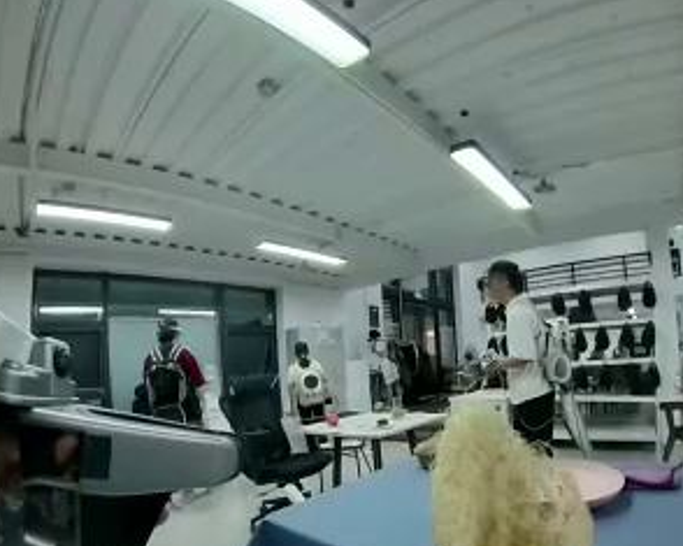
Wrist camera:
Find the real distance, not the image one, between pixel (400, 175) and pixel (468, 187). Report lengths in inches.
28.0in

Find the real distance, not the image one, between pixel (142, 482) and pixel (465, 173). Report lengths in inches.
138.6in

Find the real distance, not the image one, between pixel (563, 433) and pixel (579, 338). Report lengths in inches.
43.1in

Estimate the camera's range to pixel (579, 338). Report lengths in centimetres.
306.7cm

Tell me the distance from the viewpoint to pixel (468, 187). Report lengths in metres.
3.522m

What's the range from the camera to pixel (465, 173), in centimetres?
327.3cm

